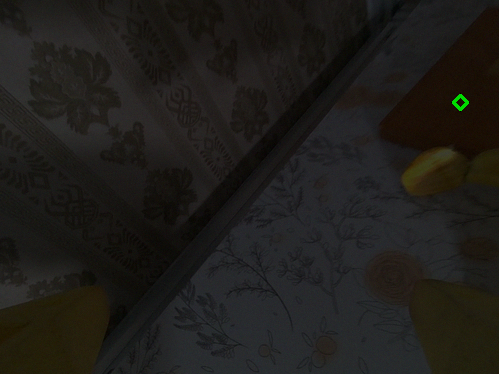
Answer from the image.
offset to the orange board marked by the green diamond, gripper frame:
right 7.0 inches; up 1.0 inches; forward 7.8 inches
